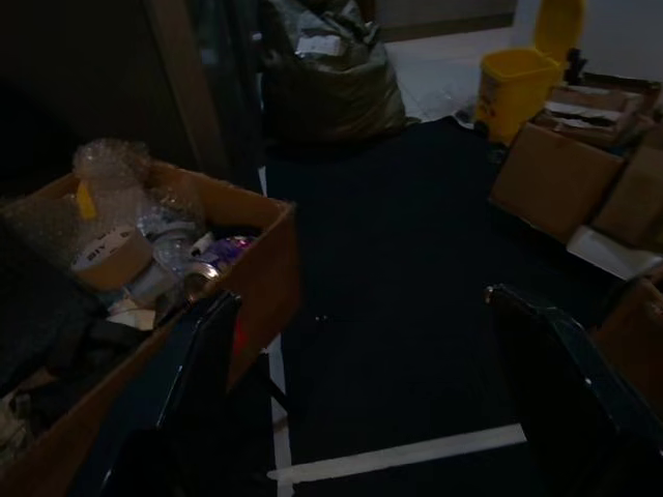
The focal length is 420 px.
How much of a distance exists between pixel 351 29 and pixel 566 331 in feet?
4.760

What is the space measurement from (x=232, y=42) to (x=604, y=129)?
890 millimetres

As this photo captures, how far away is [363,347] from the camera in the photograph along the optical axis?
937 millimetres

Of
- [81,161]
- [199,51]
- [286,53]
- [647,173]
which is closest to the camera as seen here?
[81,161]

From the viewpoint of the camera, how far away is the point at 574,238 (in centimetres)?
100.8

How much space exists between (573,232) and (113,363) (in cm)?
100.9

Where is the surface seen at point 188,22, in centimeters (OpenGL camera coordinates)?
(-20.8, 32.3, -59.4)

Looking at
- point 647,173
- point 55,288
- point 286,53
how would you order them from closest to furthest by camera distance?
1. point 55,288
2. point 647,173
3. point 286,53

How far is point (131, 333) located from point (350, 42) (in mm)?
1202

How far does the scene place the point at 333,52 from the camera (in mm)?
1280

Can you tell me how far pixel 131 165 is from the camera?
1.788 ft

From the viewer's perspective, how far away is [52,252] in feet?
1.511

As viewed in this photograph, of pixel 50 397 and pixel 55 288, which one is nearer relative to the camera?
pixel 50 397

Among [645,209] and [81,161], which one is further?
[645,209]

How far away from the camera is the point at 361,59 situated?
1341 mm

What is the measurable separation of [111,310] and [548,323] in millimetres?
420

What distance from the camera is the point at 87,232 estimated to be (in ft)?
1.622

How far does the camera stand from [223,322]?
95 mm

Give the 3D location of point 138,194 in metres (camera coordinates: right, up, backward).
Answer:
(-0.252, 0.071, -0.540)

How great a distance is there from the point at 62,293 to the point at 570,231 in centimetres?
102.8

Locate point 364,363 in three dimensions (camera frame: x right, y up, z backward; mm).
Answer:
(63, -247, -909)

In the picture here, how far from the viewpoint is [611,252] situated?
95.3 cm

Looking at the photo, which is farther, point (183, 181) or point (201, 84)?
point (201, 84)
